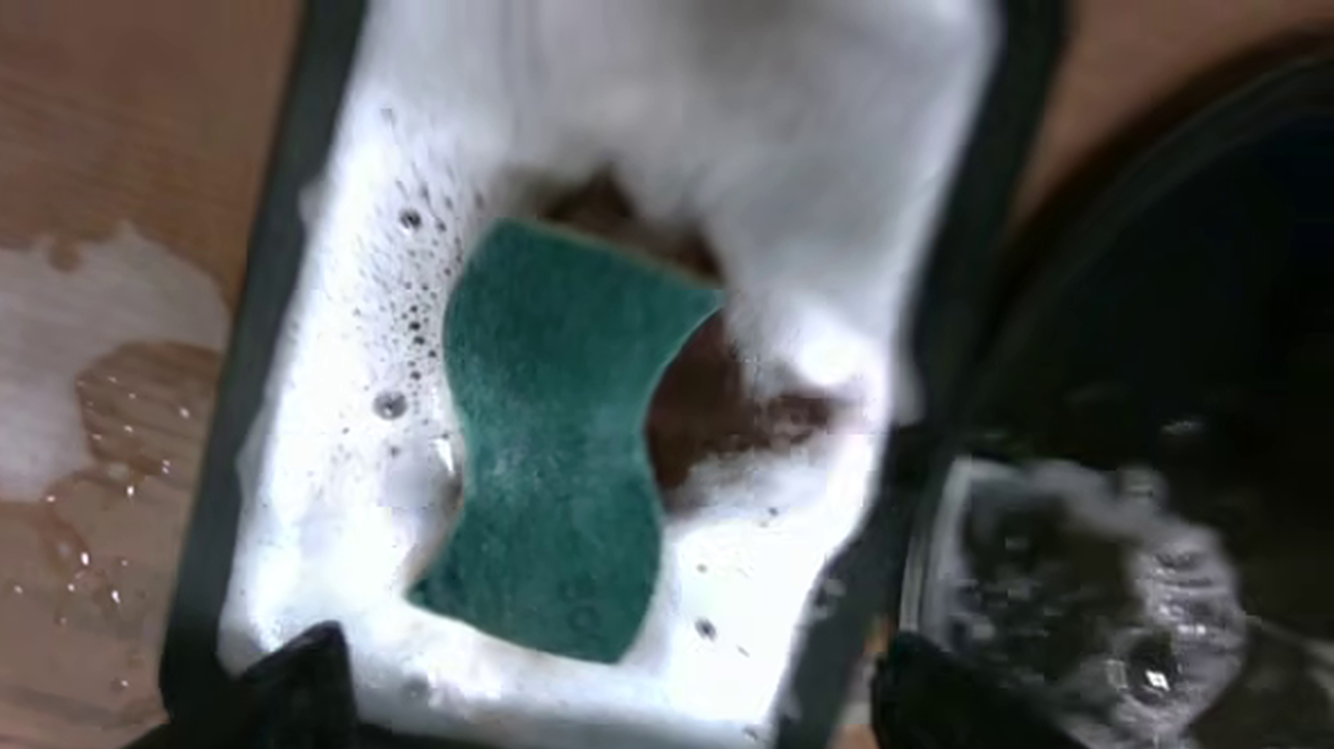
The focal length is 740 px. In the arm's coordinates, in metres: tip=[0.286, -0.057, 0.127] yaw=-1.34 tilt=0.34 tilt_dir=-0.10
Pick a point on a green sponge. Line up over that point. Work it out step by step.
Green sponge: pixel (553, 442)
Going straight down, the gripper lands at: (566, 475)
Offset right in the picture ≈ -0.003 m
Offset up in the picture ≈ 0.009 m
Picture right, in the arm's axes = (cos(yaw), sin(yaw)) = (cos(-1.34), sin(-1.34)) = (0.229, -0.973)
Picture up, in the arm's axes = (-sin(yaw), cos(yaw)) = (0.973, 0.229)
Move = offset right × picture right + offset up × picture up = -0.003 × (0.229, -0.973) + 0.009 × (0.973, 0.229) = (0.008, 0.005) m
New position = tip + move = (0.286, -0.057) + (0.008, 0.005) = (0.294, -0.052) m
Length of the move = √(0.008² + 0.005²) = 0.009 m
Lined up before moving (within 0.02 m)? 0.009 < 0.02, so yes
